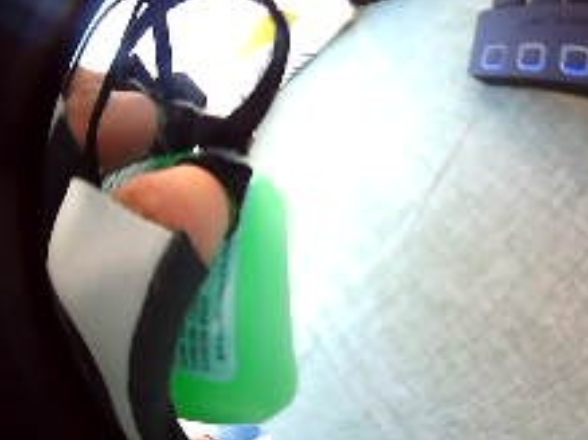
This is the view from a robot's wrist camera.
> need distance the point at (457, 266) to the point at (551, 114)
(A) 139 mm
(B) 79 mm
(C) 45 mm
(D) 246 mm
B
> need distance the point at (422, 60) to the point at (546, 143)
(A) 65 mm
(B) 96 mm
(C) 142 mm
B
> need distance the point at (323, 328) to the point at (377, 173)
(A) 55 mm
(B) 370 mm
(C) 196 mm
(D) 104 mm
D
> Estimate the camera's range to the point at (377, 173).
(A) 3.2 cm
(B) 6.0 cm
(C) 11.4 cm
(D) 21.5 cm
C
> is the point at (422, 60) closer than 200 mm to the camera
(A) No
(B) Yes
B
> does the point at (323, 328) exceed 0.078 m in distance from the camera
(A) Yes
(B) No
A
